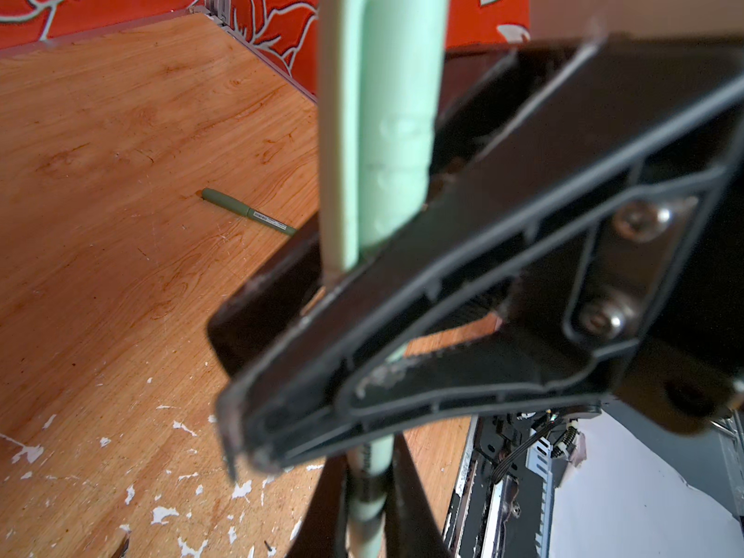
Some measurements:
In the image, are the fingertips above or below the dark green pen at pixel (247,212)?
Below.
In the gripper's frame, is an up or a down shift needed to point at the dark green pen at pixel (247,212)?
Down.
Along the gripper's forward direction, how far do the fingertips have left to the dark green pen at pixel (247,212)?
About 13.0 inches.
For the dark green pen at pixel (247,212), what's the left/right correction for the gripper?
5.7 inches left.
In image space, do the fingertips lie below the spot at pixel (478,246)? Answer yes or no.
Yes.
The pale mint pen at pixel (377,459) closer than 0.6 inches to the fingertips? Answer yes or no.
No.
